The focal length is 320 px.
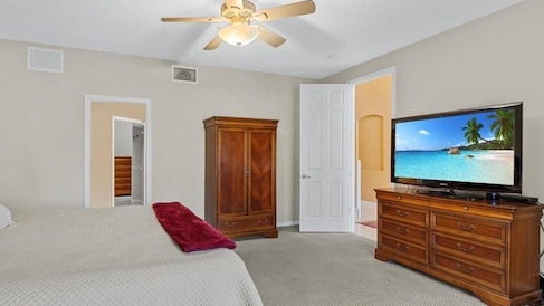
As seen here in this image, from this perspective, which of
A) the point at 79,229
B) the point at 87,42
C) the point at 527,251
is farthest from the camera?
the point at 87,42

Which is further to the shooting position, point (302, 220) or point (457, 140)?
point (302, 220)

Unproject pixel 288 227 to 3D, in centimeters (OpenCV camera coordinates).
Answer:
(26, 124, 530)

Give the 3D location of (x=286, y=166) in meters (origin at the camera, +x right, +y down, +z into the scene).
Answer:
(0.23, 0.24, 5.44)

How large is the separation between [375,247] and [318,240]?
0.75 m

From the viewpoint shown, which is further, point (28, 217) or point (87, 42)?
point (87, 42)

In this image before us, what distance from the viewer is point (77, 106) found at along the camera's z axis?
397cm

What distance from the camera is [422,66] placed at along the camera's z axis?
154 inches

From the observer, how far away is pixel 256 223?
4.54 metres

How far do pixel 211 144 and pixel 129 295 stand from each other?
3.30 meters

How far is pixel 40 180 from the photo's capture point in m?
3.76

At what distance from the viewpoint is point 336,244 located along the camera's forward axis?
4.30 metres

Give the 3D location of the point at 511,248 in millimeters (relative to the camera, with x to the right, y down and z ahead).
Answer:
(1803, 728, 2537)

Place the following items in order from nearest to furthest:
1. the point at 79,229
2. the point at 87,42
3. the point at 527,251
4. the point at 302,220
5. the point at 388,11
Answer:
1. the point at 79,229
2. the point at 527,251
3. the point at 388,11
4. the point at 87,42
5. the point at 302,220

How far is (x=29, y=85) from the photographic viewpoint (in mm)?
3722

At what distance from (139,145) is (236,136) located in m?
3.67

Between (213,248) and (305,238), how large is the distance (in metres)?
3.02

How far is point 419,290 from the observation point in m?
2.87

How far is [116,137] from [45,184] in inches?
158

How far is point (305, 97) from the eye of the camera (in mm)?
5102

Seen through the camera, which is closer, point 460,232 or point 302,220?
point 460,232

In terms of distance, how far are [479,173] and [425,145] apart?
0.60 meters

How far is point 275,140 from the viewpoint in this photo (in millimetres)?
4742
